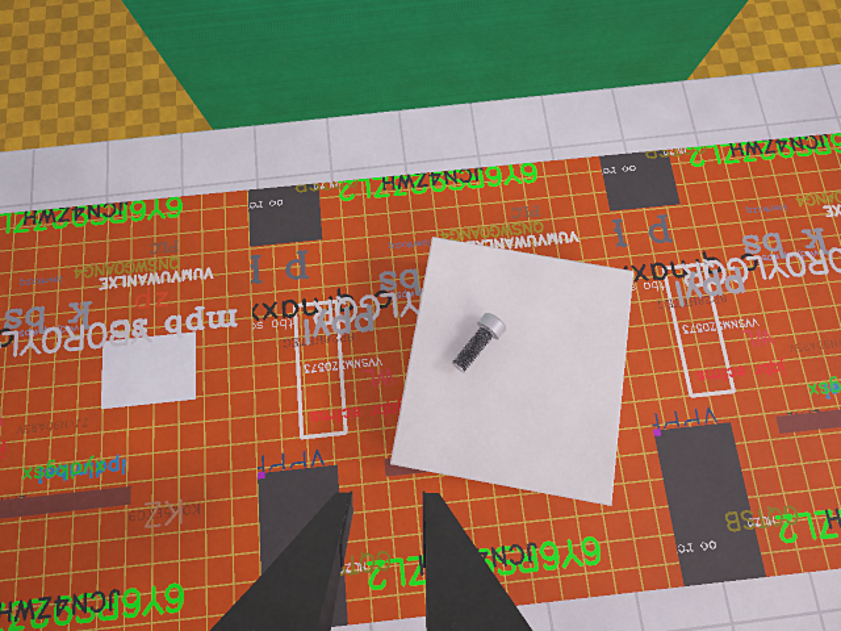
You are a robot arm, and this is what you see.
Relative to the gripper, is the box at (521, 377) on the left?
No.
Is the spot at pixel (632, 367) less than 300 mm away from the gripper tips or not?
Yes.
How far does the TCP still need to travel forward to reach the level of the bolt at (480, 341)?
66 mm.
